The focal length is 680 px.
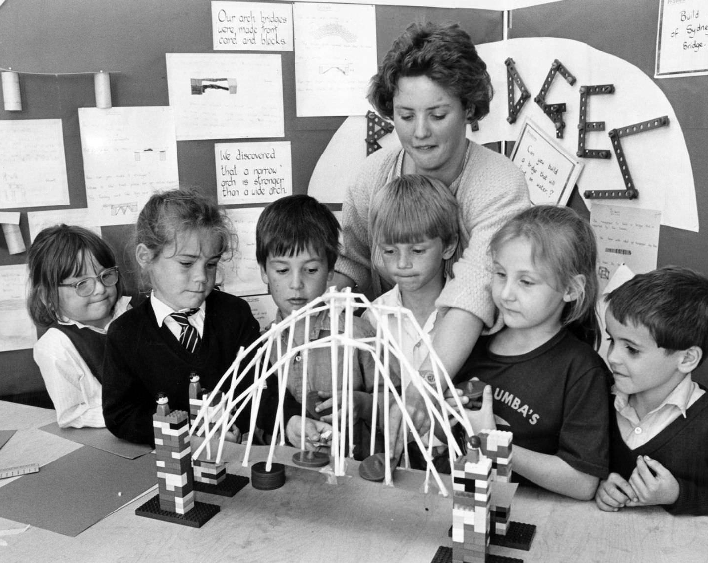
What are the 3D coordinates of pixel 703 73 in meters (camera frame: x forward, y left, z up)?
(1.80, -0.93, 0.55)

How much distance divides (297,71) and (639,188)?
1197 millimetres

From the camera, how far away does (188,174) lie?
2.34 meters

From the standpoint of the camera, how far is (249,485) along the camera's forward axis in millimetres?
1427

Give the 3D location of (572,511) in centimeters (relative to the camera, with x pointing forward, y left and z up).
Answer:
(131, -42, -45)

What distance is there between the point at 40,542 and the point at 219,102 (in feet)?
5.03

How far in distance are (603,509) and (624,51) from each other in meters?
1.38

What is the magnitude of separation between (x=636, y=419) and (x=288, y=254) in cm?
87

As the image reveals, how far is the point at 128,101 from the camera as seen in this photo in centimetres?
223

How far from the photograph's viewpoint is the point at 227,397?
1237 millimetres

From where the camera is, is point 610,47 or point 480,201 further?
point 610,47

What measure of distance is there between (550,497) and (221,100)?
1647 mm

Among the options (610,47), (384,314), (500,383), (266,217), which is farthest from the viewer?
(610,47)

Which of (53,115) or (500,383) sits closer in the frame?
(500,383)

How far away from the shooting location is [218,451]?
4.23 ft

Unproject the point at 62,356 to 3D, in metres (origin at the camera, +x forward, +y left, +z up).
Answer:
(1.91, 0.81, -0.21)

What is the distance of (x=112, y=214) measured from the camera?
2.28m

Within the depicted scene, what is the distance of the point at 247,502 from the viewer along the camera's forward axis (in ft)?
4.46

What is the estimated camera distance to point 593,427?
1332 millimetres

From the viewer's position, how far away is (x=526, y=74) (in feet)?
8.04

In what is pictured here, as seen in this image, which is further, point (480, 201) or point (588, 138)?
point (588, 138)

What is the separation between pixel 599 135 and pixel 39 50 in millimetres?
1756

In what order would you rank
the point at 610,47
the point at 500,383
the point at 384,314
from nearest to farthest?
1. the point at 384,314
2. the point at 500,383
3. the point at 610,47
